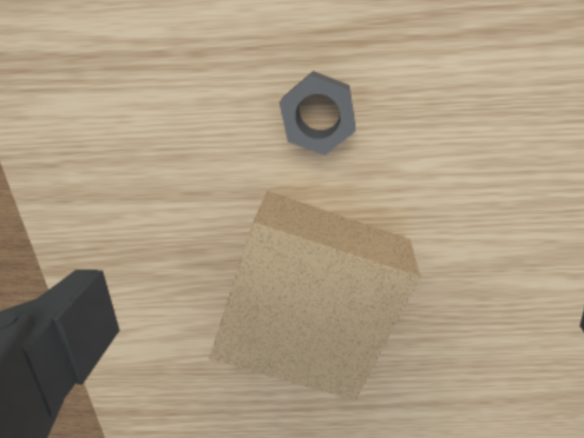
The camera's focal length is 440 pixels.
Which is more near to the fingers, point [443, 0] or the box at [314, 297]?
A: point [443, 0]
B: the box at [314, 297]
Answer: B
the nut at [307, 133] less than 90 mm from the end effector fingertips
A: No
B: Yes
Answer: A
In end-effector terms, how much left/right and up/down until the tool tip points at point [90, 67]?
A: left: 145 mm, down: 29 mm
B: right: 145 mm, down: 29 mm
C: left: 145 mm, up: 29 mm
D: right: 145 mm, up: 29 mm
Answer: C
In gripper-forward terms, how far away is point [90, 67] from the tips?
A: 602 mm
B: 94 mm
C: 175 mm
D: 325 mm
Answer: C
